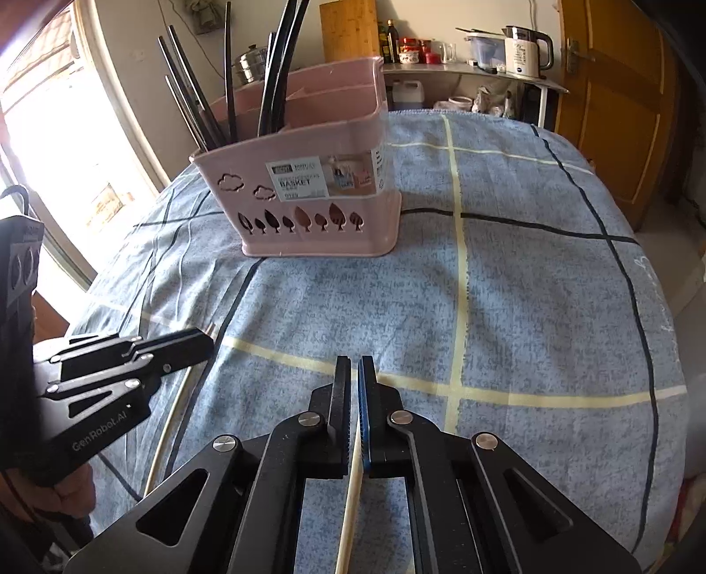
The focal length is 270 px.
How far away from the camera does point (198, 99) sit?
0.504 ft

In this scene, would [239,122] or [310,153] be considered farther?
[239,122]

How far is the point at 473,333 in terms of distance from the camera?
154mm

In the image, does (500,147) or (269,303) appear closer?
(269,303)

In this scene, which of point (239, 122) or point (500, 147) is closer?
point (239, 122)

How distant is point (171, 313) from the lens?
0.217 metres

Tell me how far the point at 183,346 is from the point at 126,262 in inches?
12.03

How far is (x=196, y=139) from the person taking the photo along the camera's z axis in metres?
0.170

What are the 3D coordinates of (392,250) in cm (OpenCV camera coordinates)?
(3.2, -3.6, 20.8)

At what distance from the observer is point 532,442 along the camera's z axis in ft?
0.357

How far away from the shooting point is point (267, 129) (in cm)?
14.5

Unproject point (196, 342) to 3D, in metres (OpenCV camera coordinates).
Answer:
(-0.095, 0.028, 0.146)

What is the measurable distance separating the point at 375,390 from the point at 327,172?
0.442 feet

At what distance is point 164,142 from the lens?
39.24 inches

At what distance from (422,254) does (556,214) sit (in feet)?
0.507

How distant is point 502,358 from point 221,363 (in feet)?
0.619

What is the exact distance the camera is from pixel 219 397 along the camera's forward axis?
16.2 cm
